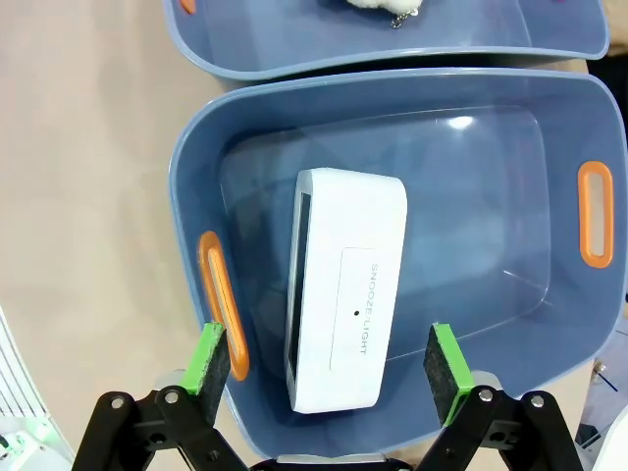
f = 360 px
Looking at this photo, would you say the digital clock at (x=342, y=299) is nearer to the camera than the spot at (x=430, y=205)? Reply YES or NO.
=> YES.
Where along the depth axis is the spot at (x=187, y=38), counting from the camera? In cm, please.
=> Approximately 14.8cm.
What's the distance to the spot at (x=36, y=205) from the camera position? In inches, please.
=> Approximately 8.7in.
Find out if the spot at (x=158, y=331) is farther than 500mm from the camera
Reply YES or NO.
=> NO.
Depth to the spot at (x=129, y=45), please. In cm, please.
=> Approximately 21.3cm.
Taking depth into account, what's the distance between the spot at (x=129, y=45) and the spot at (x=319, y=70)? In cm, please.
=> Approximately 17.0cm.
